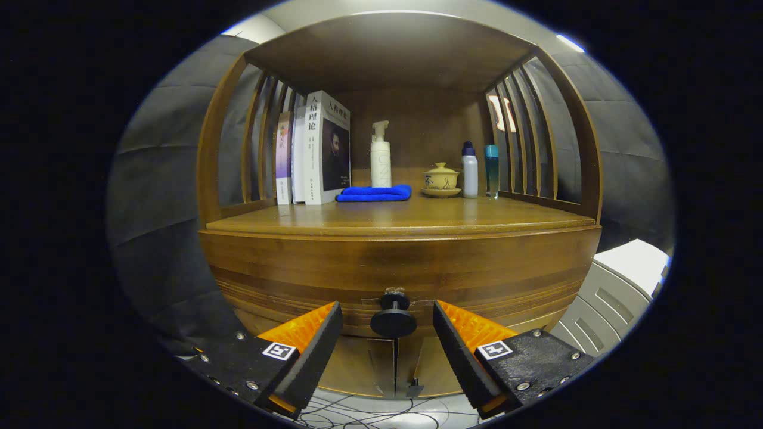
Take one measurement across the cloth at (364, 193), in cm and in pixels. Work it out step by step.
Real size ≈ 13.6 cm
Opposite edges: (338, 195), (410, 192)
Size in pixels = √((410 − 338)² + (195 − 192)²) = 72 px
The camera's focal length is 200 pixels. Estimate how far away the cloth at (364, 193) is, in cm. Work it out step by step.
Distance = focal length × real size / size in pixels = 200 × 13.6 / 72 = 37.8 cm
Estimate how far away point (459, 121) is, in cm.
44.3
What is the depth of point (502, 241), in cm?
15.4
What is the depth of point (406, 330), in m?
0.130
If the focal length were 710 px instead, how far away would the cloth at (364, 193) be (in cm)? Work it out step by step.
Distance = focal length × real size / size in pixels = 710 × 13.6 / 72 = 134.1 cm
